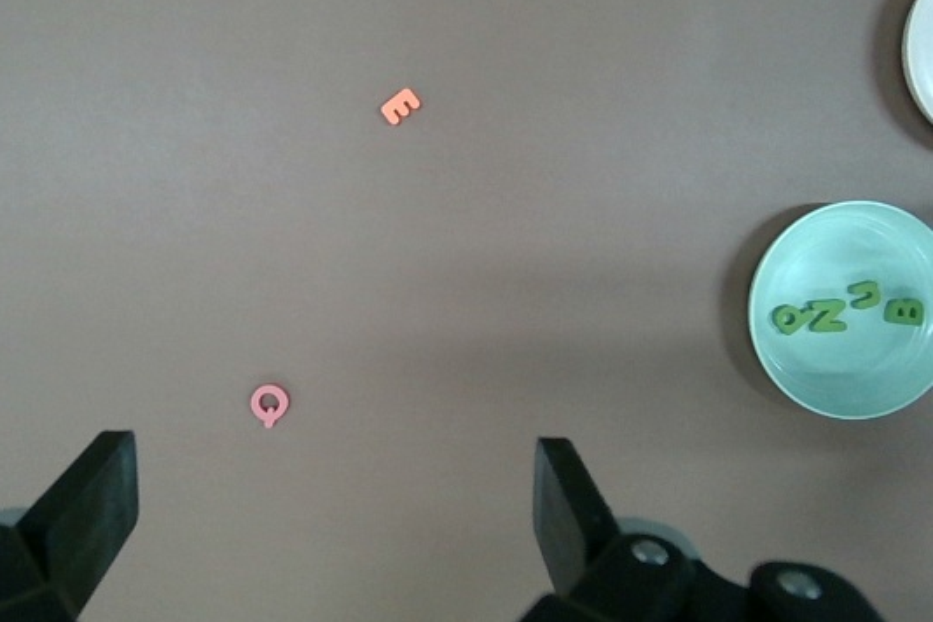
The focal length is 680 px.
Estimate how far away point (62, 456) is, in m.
0.608
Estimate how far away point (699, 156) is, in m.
0.623
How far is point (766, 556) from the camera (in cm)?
63.3
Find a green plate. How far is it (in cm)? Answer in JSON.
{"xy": [841, 289], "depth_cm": 62.4}
